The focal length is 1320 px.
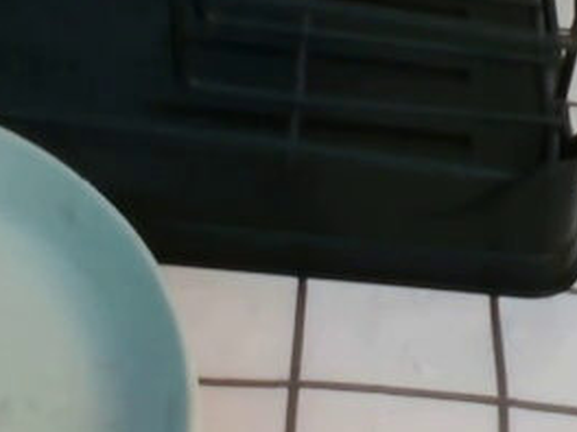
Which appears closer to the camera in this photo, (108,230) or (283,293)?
(108,230)

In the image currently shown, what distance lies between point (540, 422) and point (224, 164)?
10.2 cm

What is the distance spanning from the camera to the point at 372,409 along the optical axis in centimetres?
31.5

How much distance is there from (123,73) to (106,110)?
17mm

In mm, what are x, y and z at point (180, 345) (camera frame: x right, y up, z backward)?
(-22, -27, -280)

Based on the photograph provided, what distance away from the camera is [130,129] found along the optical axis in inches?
13.31

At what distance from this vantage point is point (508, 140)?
362 millimetres

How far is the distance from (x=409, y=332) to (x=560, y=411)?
0.042 m

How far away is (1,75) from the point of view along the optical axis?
1.204 ft

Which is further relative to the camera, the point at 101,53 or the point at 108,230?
the point at 101,53

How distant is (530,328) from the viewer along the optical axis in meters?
0.340

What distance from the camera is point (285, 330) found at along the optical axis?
330 millimetres

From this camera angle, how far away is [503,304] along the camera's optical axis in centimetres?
34.3

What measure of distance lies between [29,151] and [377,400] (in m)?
0.100

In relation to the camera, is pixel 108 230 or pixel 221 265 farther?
pixel 221 265

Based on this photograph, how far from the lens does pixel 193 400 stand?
0.883 feet

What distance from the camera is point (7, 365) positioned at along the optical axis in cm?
29.7

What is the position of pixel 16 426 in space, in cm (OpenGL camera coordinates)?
(-5.6, -4.4, -28.7)

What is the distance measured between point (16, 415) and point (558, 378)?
0.131 meters

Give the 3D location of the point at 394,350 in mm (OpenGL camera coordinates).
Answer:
(26, -34, -328)

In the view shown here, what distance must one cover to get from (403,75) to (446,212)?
6.2 centimetres
